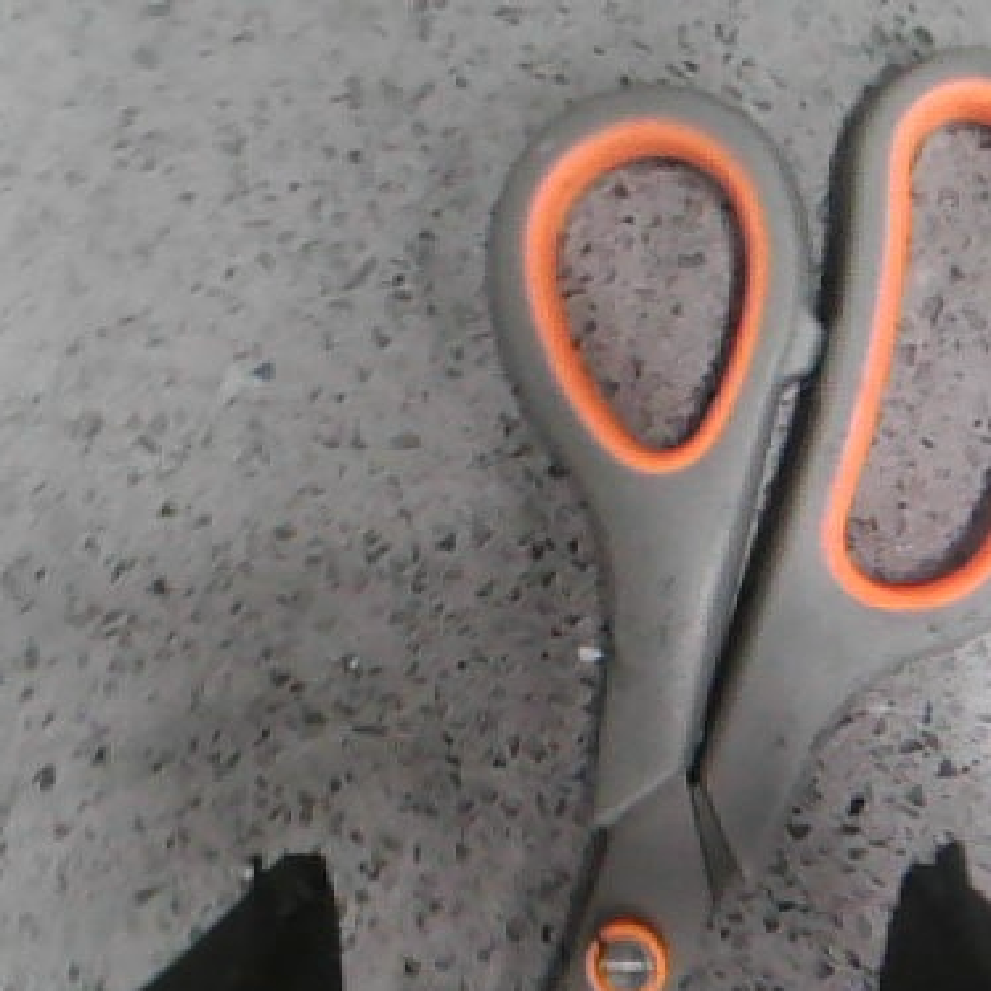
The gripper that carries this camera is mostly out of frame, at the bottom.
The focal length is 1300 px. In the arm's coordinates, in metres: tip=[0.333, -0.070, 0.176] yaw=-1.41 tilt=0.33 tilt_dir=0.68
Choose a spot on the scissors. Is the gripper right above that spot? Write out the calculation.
Scissors: pixel (748, 629)
Where the gripper would land: (672, 813)
Error right in the picture: about 0.009 m
Error up in the picture: about 0.025 m
Picture right, in the arm's axes = (cos(yaw), sin(yaw)) = (cos(-1.41), sin(-1.41)) = (0.160, -0.987)
Picture up, in the arm's axes = (-sin(yaw), cos(yaw)) = (0.987, 0.160)
Move = error right * picture right + error up * picture up = 0.009 * (0.160, -0.987) + 0.025 * (0.987, 0.160) = (0.026, -0.005) m
New position = tip + move = (0.333, -0.070) + (0.026, -0.005) = (0.359, -0.075) m
Distance to move = sqrt(0.026^2 + (-0.005)^2) = 0.026 m
Lined up (within 0.02 m)? 0.026 >= 0.02, so no
